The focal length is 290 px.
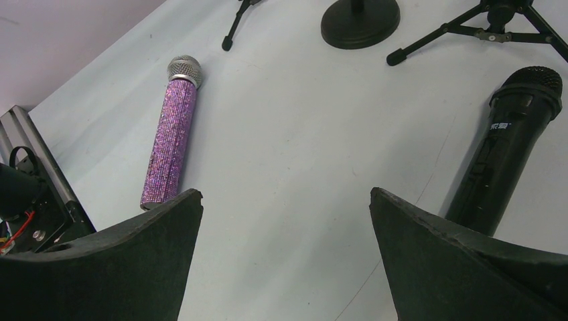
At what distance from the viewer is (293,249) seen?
0.277 m

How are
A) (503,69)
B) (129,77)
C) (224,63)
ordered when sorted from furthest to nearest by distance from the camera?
(129,77) > (224,63) > (503,69)

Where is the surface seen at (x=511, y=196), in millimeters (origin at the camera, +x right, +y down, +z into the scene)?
(177, 27, 225)

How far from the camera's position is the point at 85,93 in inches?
21.36

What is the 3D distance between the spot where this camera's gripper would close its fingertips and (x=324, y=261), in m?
0.140

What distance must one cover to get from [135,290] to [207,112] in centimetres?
35.2

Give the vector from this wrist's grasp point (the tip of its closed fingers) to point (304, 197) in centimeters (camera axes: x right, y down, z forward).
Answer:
(1.9, 2.0, 15.2)

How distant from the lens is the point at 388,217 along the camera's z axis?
12.4 cm

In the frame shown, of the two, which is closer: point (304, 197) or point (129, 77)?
point (304, 197)

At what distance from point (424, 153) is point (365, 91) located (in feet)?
0.353

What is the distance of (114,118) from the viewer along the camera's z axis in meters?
0.472

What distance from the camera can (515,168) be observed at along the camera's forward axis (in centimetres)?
22.5

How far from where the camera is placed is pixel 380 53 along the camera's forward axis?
1.224 feet

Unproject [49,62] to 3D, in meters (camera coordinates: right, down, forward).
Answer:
(-0.497, -0.209, 0.598)

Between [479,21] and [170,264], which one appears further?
[479,21]

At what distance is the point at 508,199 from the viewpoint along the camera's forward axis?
0.222 m

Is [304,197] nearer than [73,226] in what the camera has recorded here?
Yes

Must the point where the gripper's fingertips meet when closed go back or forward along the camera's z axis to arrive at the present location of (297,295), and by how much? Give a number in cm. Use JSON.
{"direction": "forward", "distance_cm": 10.6}

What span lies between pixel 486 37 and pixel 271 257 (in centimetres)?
33.6

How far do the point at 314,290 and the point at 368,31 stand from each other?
32.5cm

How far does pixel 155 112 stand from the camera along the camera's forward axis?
448 mm

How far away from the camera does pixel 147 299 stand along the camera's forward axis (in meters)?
0.092

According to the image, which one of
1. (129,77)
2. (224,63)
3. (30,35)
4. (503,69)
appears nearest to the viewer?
(503,69)

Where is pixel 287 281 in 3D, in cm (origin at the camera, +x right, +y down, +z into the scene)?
(0.1, 11.0, 26.4)

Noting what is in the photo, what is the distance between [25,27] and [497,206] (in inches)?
31.28

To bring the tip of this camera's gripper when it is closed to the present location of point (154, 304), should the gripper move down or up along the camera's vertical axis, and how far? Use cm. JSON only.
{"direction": "down", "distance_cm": 3.1}

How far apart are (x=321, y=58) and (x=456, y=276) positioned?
0.369m
